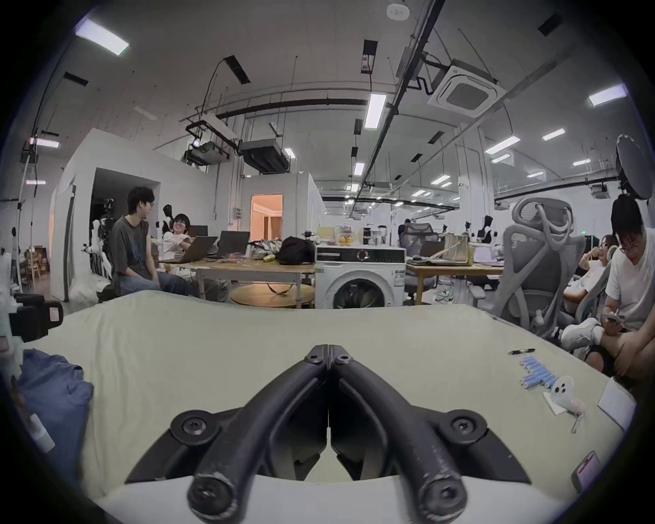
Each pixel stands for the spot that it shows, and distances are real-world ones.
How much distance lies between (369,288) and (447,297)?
7.440ft

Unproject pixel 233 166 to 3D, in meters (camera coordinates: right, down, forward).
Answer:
(-2.997, -3.065, 5.252)

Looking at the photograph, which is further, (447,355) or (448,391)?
(447,355)

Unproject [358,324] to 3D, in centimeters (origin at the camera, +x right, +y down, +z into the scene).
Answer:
(11.8, 24.1, 71.9)

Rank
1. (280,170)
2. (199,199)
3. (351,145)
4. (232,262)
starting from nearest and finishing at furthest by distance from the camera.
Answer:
(232,262)
(199,199)
(280,170)
(351,145)

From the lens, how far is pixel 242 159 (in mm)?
5601

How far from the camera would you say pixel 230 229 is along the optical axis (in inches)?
218.22

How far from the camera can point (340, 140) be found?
681.4 cm

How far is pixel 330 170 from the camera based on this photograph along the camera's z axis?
8171 millimetres

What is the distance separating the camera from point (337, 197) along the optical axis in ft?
27.462

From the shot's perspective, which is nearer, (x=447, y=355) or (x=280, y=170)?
(x=447, y=355)

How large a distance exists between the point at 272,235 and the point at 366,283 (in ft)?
18.746

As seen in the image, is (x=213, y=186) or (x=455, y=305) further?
(x=213, y=186)

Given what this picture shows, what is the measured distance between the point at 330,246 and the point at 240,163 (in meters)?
6.124

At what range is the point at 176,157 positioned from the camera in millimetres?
4053

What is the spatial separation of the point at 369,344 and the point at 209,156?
631.9 cm

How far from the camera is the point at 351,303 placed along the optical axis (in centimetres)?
126.9

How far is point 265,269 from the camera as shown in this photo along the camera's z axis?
3.267 feet

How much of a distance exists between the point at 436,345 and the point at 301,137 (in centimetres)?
809.7

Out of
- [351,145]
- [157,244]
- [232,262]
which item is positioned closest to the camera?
[232,262]

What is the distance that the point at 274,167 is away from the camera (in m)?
5.375

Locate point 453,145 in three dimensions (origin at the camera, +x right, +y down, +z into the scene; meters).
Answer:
(4.417, -4.110, 5.056)

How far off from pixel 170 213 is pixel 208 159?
3018mm
